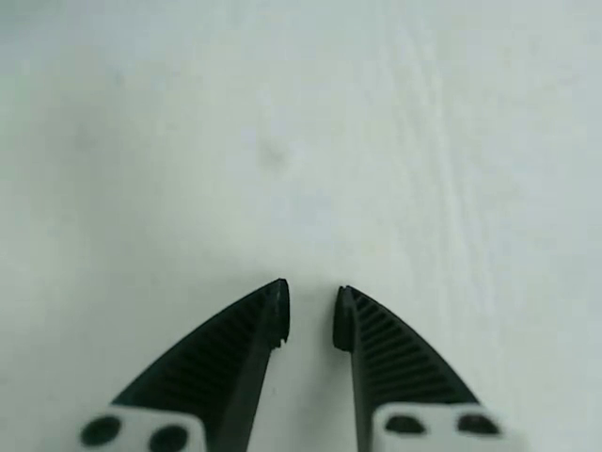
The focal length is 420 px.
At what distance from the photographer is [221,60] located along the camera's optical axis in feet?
0.558

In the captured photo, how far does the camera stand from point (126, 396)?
0.092 metres

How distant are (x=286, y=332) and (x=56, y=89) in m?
0.137

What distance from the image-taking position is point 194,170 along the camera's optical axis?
0.165 m

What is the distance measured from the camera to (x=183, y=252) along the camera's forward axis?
0.162m

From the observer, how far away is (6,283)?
0.167 metres

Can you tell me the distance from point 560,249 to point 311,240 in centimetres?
8.9

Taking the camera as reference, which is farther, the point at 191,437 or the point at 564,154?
the point at 564,154

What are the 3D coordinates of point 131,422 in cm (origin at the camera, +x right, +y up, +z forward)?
(-3.4, -3.7, 8.0)

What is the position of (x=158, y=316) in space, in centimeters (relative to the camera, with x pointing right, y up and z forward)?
(-5.7, -3.4, 16.0)

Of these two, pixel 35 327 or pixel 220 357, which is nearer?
pixel 220 357

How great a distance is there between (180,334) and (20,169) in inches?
3.72

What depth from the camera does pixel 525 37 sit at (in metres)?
0.160

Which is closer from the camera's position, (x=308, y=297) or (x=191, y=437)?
(x=191, y=437)

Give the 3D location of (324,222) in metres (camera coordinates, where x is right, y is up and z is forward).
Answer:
(0.005, 0.001, 0.159)

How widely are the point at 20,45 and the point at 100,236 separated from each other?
0.093 metres

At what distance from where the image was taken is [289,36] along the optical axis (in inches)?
6.64

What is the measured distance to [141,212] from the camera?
16.5 cm

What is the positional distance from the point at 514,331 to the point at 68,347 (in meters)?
0.164

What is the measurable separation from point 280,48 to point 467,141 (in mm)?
81

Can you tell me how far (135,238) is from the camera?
6.45 inches
